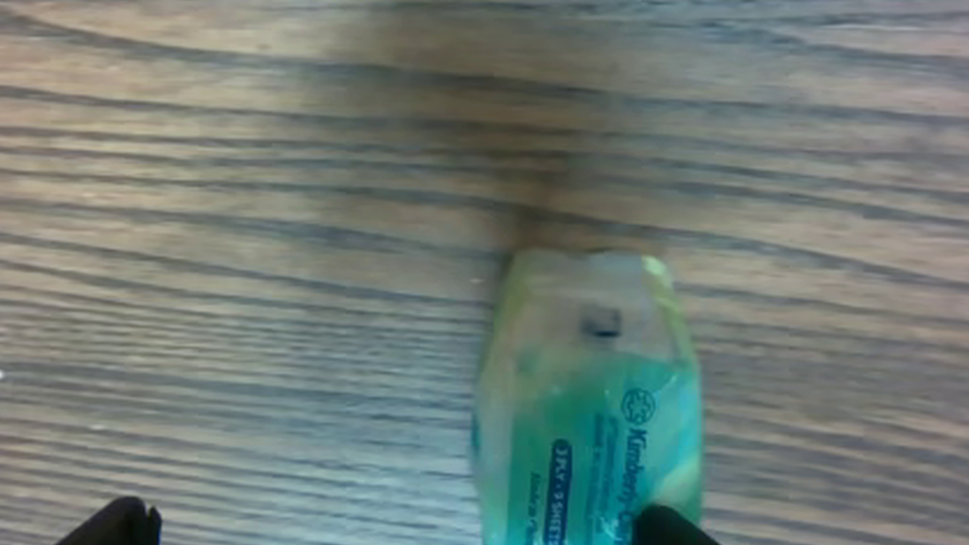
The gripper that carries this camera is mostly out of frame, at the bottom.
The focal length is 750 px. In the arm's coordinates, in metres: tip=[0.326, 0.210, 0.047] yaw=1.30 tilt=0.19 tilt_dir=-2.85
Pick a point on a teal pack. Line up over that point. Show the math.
Teal pack: at (587, 432)
Spot straight below the gripper: (442, 373)
Gap right in the picture ≈ 0.021 m
Gap up in the picture ≈ 0.014 m (measured in the arm's xy plane; from this camera angle, the point appears below the landing spot)
Picture right, in the arm's axes = (cos(yaw), sin(yaw)) = (cos(1.30), sin(1.30)) = (0.267, 0.964)
Picture up, in the arm's axes = (-sin(yaw), cos(yaw)) = (-0.964, 0.267)
Move = gap right × picture right + gap up × picture up = 0.021 × (0.267, 0.964) + 0.014 × (-0.964, 0.267) = (-0.008, 0.024) m
Goal = tip + move = (0.326, 0.210) + (-0.008, 0.024) = (0.318, 0.234) m
Length of the move = √((-0.008)² + 0.024²) = 0.025 m
Already lined up (within 0.02 m)? 0.025 ≥ 0.02, so no
